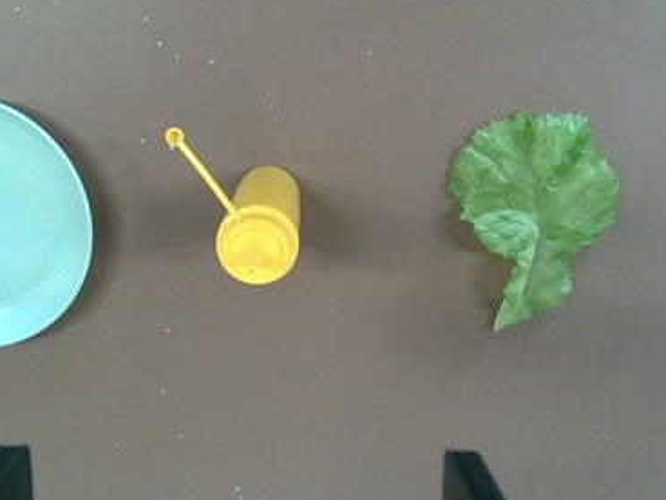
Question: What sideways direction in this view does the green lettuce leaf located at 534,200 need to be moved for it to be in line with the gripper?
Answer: left

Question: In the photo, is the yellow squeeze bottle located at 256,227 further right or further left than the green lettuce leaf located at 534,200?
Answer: left

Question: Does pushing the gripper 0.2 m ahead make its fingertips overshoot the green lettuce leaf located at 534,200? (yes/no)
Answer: no

